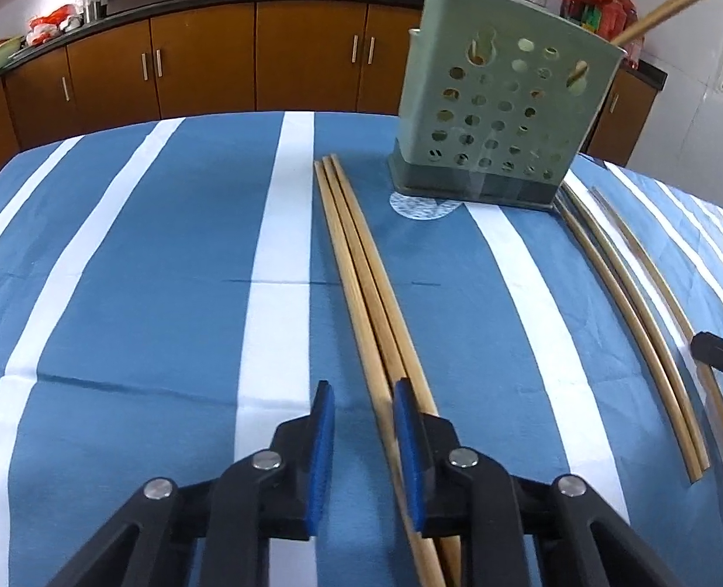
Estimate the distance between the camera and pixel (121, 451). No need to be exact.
103mm.
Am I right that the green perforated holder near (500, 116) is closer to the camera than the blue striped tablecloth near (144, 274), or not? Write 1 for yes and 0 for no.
0
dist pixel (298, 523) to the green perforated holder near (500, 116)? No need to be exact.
225mm.
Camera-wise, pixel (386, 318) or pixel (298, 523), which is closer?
Pixel (298, 523).
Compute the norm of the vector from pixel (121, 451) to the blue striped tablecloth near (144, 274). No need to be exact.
93mm.
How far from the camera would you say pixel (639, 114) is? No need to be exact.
1276mm.
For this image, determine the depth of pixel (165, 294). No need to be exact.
154mm.
